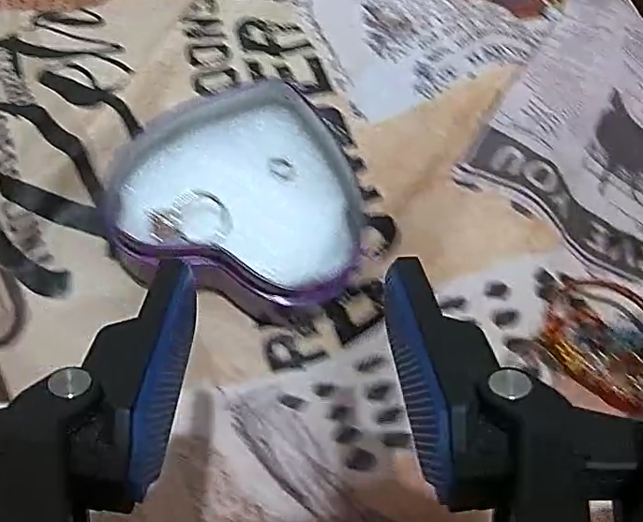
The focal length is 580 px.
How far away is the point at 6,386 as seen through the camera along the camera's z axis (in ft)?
0.613

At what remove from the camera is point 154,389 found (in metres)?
0.087

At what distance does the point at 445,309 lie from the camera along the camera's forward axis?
0.205 meters

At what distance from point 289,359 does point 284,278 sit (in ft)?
0.119

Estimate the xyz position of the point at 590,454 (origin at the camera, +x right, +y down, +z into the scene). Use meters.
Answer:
(0.037, 0.029, 0.072)

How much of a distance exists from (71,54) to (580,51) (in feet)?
1.043

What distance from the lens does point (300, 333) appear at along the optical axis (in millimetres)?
228

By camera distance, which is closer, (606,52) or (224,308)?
(224,308)

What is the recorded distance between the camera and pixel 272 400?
21.2 cm

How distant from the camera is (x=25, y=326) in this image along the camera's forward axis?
208mm

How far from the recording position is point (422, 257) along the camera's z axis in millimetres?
226

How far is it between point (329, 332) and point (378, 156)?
93 millimetres

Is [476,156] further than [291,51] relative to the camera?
No

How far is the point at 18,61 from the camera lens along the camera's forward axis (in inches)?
10.90

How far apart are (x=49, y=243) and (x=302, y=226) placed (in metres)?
0.108

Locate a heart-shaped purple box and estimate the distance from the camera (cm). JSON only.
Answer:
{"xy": [239, 197], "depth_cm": 22.6}

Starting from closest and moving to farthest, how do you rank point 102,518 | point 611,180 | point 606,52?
point 102,518 → point 611,180 → point 606,52

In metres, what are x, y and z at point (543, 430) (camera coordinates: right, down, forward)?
(0.030, 0.025, 0.074)

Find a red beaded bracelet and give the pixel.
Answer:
(605,341)
